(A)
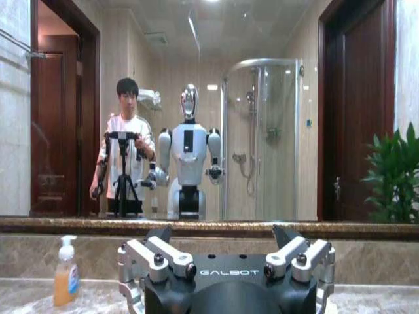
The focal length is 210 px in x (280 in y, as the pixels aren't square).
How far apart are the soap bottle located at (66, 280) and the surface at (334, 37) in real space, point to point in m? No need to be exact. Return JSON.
{"result_m": 2.2}
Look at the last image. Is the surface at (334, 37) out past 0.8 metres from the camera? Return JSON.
{"result": true}
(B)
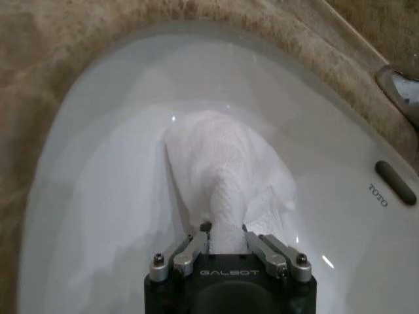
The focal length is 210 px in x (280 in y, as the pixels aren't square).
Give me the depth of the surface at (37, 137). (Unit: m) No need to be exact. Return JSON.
{"result_m": 0.1}
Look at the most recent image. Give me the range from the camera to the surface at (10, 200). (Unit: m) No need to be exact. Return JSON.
{"result_m": 0.1}
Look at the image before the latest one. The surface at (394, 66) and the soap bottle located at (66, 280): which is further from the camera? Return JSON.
{"result": "surface at (394, 66)"}
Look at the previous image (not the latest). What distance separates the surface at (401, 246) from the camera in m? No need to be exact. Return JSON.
{"result_m": 0.8}
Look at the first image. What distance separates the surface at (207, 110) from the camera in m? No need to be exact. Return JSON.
{"result_m": 3.2}
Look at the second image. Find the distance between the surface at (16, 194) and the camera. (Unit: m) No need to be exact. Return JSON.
{"result_m": 0.1}
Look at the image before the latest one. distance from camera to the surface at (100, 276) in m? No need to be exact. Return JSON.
{"result_m": 0.8}
